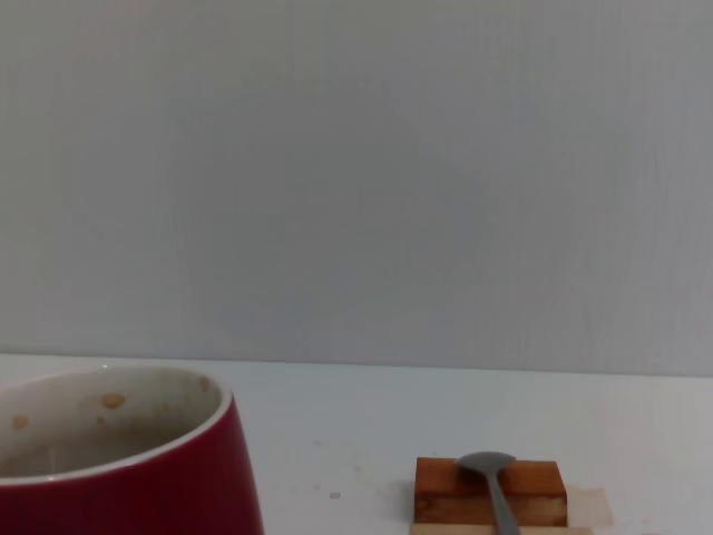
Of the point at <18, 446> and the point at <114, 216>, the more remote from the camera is the point at <114, 216>.
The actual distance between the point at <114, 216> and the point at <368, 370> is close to 20.3 centimetres.
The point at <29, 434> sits 20.4 centimetres from the camera.
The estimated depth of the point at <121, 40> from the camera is 42.7 centimetres.
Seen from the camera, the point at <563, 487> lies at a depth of 27.6 centimetres.
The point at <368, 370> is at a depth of 45.6 centimetres.
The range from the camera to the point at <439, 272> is 43.9 centimetres.
